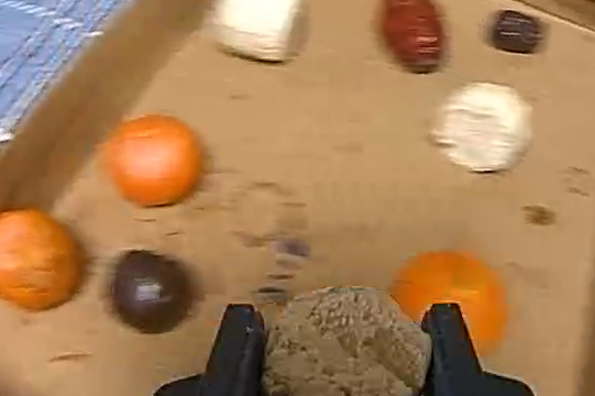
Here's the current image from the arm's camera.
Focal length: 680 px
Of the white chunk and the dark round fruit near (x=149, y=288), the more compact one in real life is the dark round fruit.
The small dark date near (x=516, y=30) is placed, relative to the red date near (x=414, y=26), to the right in this shot.
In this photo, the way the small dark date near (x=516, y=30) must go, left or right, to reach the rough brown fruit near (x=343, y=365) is left.
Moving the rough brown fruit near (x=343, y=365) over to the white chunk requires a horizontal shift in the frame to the right.
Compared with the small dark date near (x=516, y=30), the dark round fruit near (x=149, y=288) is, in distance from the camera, closer.
